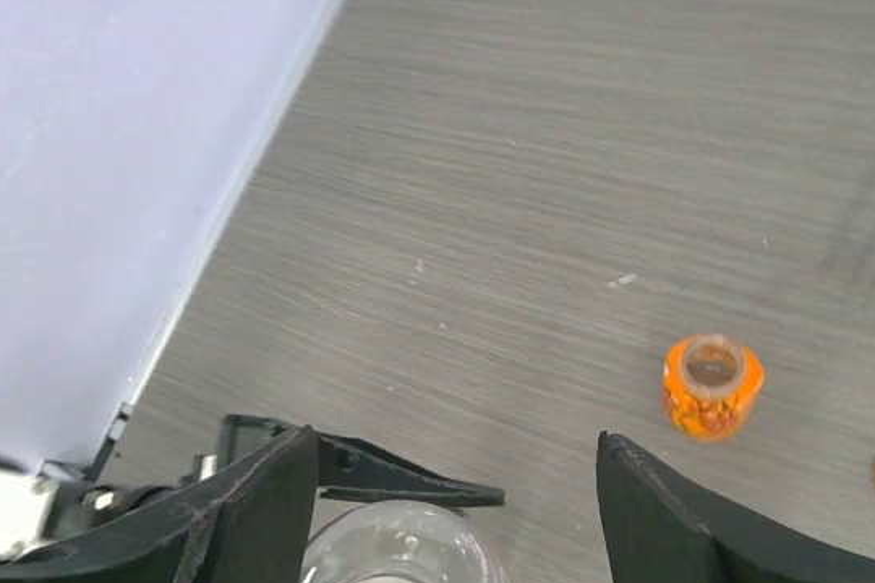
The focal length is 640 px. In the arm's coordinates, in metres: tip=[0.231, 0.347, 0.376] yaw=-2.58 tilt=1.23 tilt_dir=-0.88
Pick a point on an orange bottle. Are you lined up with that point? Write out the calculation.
Orange bottle: at (713, 373)
Spot straight below the gripper: (629, 546)
Gap right in the image: about 0.070 m
Gap up in the image: about 0.096 m
Image right, in the arm's axes = (cos(yaw), sin(yaw)) = (cos(-2.58), sin(-2.58)) = (-0.846, -0.533)
Image up, in the arm's axes = (-sin(yaw), cos(yaw)) = (0.533, -0.846)
Move = gap right * image right + gap up * image up = 0.070 * (-0.846, -0.533) + 0.096 * (0.533, -0.846) = (-0.008, -0.119) m
New position = tip + move = (0.231, 0.347) + (-0.008, -0.119) = (0.223, 0.228) m
Distance to move = sqrt((-0.008)^2 + (-0.119)^2) = 0.119 m
Lined up (within 0.02 m)? 0.119 >= 0.02, so no
